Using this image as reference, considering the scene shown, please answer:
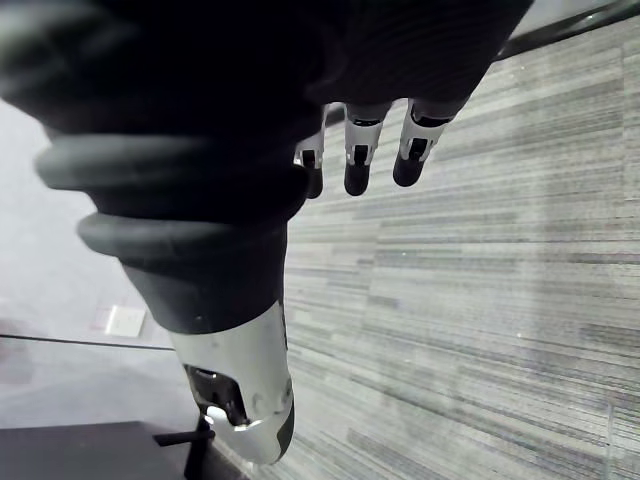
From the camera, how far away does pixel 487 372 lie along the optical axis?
55.9 centimetres

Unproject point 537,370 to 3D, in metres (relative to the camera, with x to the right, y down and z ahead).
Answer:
(0.383, 0.200, 0.509)

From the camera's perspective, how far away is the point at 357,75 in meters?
0.061

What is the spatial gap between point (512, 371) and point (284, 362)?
2.003ft

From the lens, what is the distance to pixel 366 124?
125mm

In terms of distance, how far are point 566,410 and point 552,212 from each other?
33.5 cm

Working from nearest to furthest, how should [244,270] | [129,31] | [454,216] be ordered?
[129,31] < [244,270] < [454,216]

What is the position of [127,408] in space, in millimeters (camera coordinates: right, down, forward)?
(-512, 438, 849)

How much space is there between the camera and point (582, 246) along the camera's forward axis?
0.511m

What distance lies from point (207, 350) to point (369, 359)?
73.4 cm

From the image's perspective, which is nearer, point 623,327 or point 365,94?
point 365,94

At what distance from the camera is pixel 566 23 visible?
596 millimetres

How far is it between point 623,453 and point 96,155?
0.669 metres

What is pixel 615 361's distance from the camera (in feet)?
1.461

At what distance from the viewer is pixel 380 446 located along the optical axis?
0.663 m

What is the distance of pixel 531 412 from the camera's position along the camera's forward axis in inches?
19.65

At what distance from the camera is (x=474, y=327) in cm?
59.4

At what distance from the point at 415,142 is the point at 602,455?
1.921ft

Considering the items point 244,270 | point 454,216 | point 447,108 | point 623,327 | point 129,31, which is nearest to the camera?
point 129,31

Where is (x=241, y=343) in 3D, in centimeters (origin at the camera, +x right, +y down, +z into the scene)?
(-1.5, 2.0, 6.5)

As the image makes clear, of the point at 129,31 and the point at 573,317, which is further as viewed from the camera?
the point at 573,317

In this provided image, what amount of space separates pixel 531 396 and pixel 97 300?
98.5cm

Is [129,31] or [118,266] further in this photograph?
[118,266]
